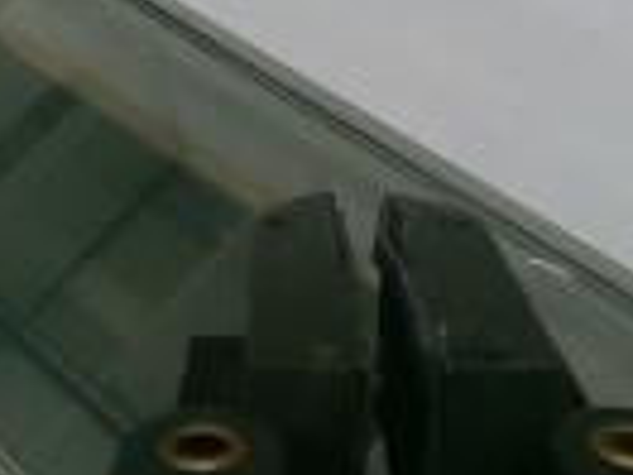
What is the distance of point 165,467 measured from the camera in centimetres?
6.5

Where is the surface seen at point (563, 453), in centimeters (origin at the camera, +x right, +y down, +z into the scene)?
(1.6, 1.4, 6.9)

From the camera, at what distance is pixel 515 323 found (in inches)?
3.11

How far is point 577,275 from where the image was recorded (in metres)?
0.228

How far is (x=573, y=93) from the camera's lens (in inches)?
10.41

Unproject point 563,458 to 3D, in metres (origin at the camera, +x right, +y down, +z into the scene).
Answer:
(0.016, 0.014, 0.069)

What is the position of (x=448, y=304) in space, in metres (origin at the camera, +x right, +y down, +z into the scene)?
(0.010, 0.005, 0.081)

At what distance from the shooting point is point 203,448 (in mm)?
69

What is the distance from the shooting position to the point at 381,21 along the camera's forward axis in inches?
11.12

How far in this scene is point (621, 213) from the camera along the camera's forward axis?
24.6 cm

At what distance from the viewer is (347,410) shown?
0.246 ft

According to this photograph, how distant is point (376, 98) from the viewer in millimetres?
269
